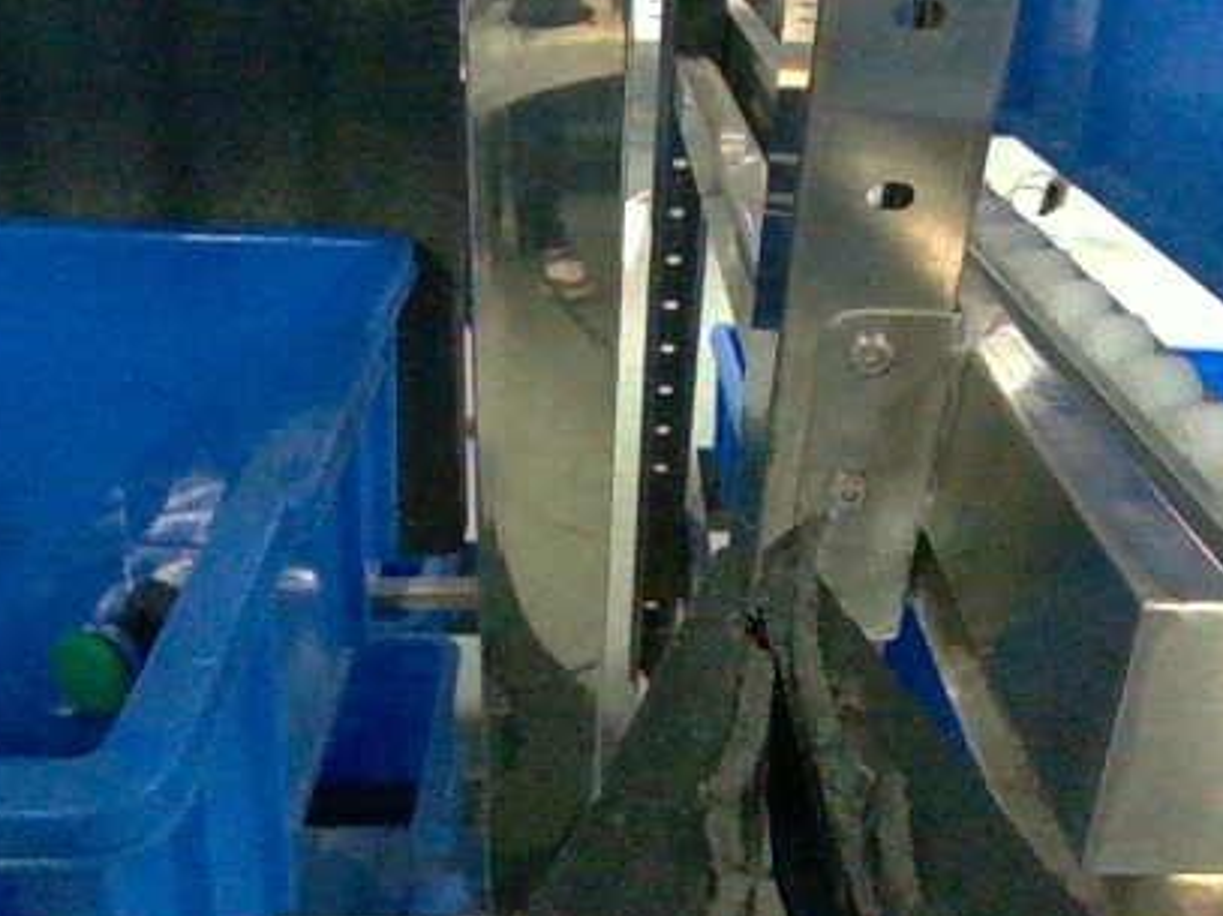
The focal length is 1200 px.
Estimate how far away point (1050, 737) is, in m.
0.282
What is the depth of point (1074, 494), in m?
0.278
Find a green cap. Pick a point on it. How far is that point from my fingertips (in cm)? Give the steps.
Where the fingertips would meet: at (749, 579), depth ≈ 10.1 cm
Green cap: at (88, 662), depth ≈ 47.7 cm
Ahead = object depth - fingertip depth = 47.7 - 10.1 = 37.6 cm
Right of the fingertips ≈ -23.1 cm
Down from the fingertips ≈ 11.9 cm
Distance = sqrt(ahead^2 + right^2 + down^2) = sqrt(37.6^2 + (-23.1)^2 + 11.9^2) = 45.7 cm
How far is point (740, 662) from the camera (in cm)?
8.1
